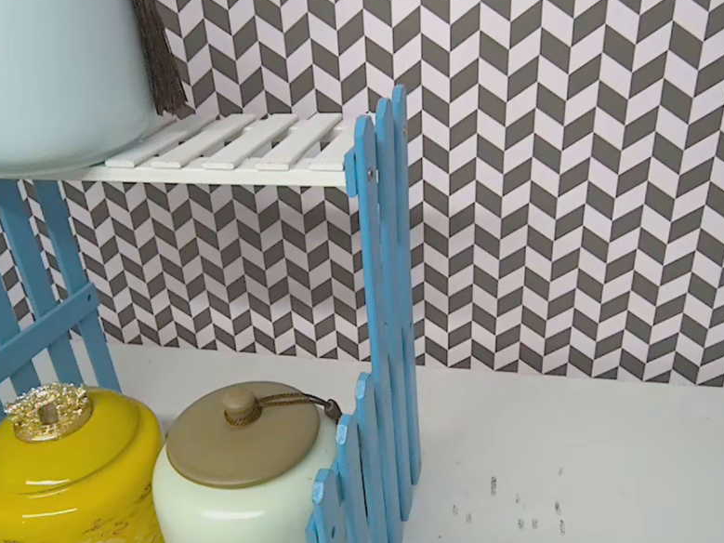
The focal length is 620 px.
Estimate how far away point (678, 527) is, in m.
0.47
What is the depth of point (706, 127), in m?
0.51
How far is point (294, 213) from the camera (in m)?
0.62
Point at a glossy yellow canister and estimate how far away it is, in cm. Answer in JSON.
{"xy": [63, 467], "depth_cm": 39.4}
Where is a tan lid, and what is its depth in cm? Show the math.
Position in the image: (237, 440)
Edges: (168, 434), (315, 434)
Apparent size = 315 - 168 = 147 px
Actual size ≈ 9.1 cm
Depth = focal length × actual size / apparent size = 620 × 9.1 / 147 = 38.4 cm
